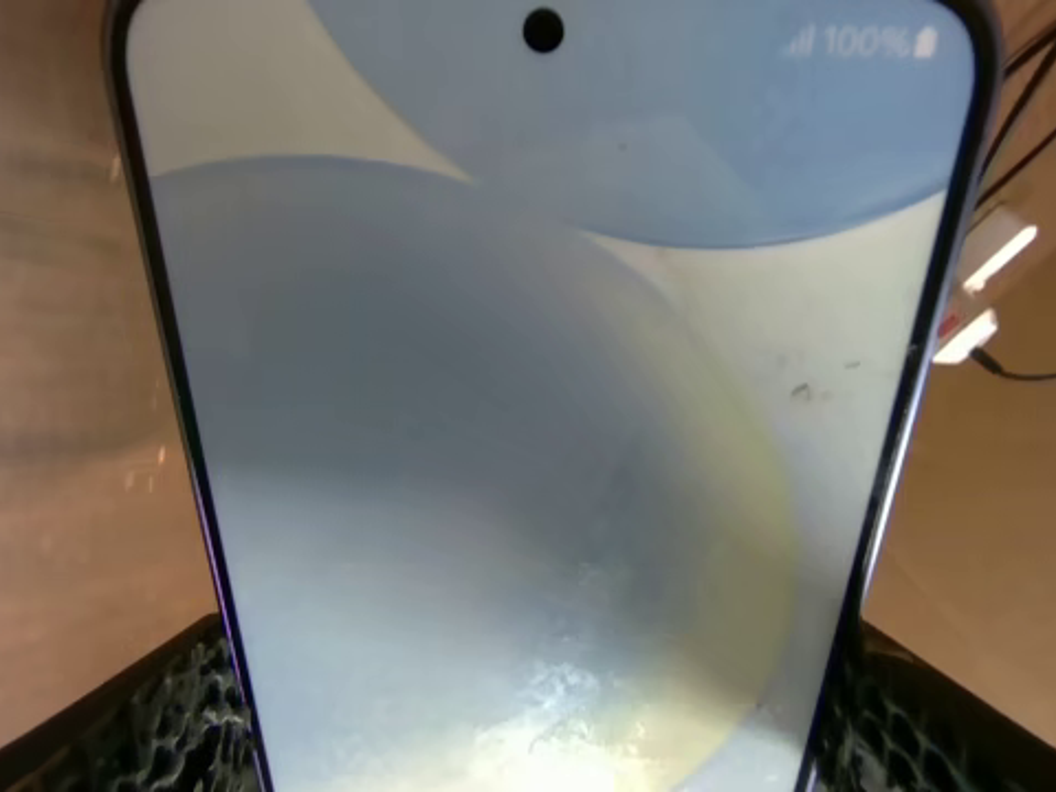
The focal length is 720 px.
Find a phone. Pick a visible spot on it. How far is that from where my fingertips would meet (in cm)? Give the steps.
Where the fingertips would meet: pixel (538, 650), depth ≈ 9.5 cm
Phone: pixel (551, 234), depth ≈ 6.7 cm
Ahead = object depth - fingertip depth = 6.7 - 9.5 = -2.8 cm
Right of the fingertips ≈ 0.1 cm
Down from the fingertips ≈ -4.9 cm
Total distance = sqrt(ahead^2 + right^2 + down^2) = sqrt((-2.8)^2 + 0.1^2 + (-4.9)^2) = 5.6 cm
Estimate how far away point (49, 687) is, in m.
0.247
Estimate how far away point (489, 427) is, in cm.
7.4
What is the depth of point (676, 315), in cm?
6.9
